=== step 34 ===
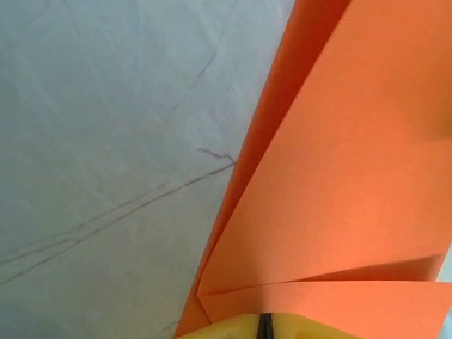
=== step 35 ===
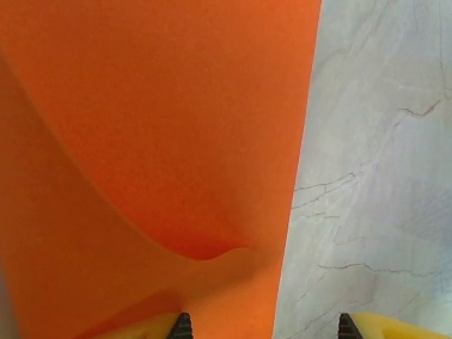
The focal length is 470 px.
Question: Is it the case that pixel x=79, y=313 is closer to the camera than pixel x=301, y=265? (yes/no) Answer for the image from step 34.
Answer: yes

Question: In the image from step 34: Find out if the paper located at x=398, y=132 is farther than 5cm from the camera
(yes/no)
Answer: yes

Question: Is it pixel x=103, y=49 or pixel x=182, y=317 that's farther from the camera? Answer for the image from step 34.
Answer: pixel x=182, y=317

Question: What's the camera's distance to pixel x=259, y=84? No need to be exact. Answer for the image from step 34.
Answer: ~7cm

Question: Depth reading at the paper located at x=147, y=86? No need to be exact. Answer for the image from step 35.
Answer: ~8cm

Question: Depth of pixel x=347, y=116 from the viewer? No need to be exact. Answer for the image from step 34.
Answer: ~8cm

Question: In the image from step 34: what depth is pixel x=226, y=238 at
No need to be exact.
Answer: ~8cm

